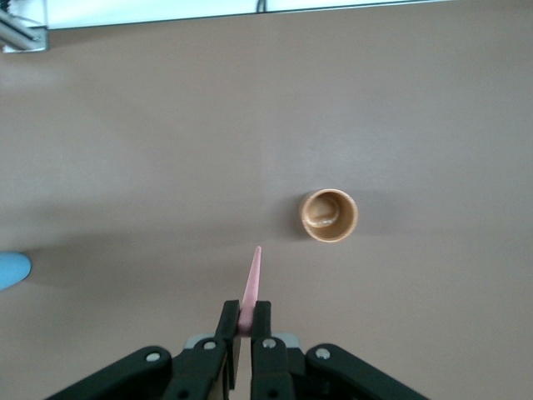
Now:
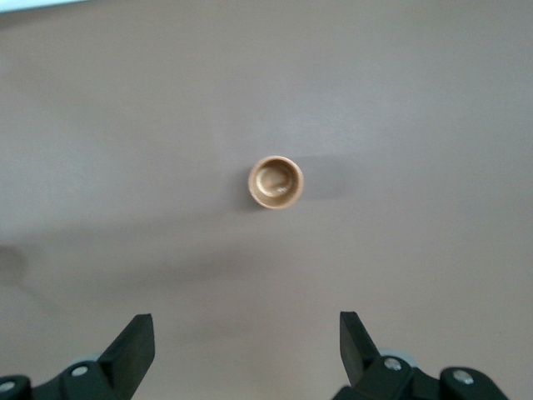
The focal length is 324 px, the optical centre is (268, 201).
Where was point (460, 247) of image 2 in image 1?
[508, 298]
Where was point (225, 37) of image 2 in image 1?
[284, 66]
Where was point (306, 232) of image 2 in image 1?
[348, 267]
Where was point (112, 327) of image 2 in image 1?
[138, 345]
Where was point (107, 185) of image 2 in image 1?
[151, 200]
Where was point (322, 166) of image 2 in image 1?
[370, 200]
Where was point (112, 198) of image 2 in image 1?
[154, 214]
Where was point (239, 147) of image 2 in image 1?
[288, 174]
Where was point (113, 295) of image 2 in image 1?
[144, 312]
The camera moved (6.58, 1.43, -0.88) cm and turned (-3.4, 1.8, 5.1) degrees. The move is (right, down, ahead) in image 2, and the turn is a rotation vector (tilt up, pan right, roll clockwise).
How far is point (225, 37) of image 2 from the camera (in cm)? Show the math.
Match in image 1: (284, 66)
Lens distortion: small
Without the rotation = (284, 66) rotated by (3.4, -1.8, -5.1) degrees = (261, 42)
Shift in x = 261 − 225 = 36 px
Pixels from centre = 261 − 268 = -7 px
Depth = (focal length × move right − pixels from centre × move ahead) ÷ shift = (324 × 6.58 − (-7) × (-0.88)) ÷ 36 = (2131.92 − 6.16) ÷ 36 = 2125.76 ÷ 36 = 59.0 cm
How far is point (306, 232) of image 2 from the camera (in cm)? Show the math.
Match in image 1: (348, 267)
Lens distortion: small
Without the rotation = (348, 267) rotated by (3.4, -1.8, -5.1) degrees = (341, 240)
Shift in x = 341 − 306 = 35 px
Pixels from centre = 341 − 268 = 73 px
Depth = (focal length × move right − pixels from centre × move ahead) ÷ shift = (324 × 6.58 − 73 × (-0.88)) ÷ 35 = (2131.92 − (-64.24)) ÷ 35 = 2196.16 ÷ 35 = 62.7 cm
